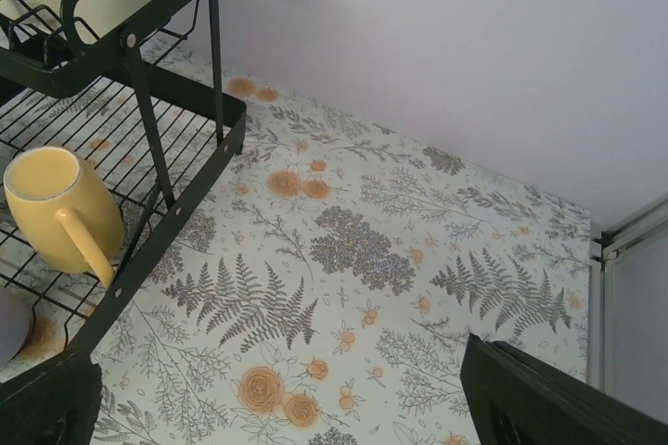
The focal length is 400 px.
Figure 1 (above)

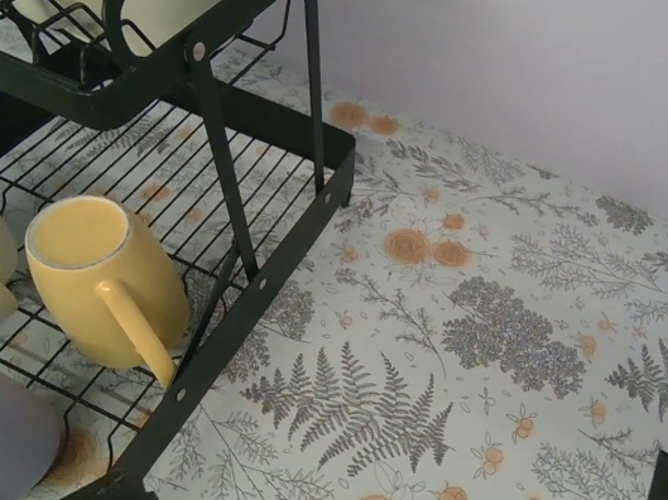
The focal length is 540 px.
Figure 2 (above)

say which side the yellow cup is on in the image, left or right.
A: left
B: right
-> A
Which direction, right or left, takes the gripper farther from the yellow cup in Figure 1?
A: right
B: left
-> A
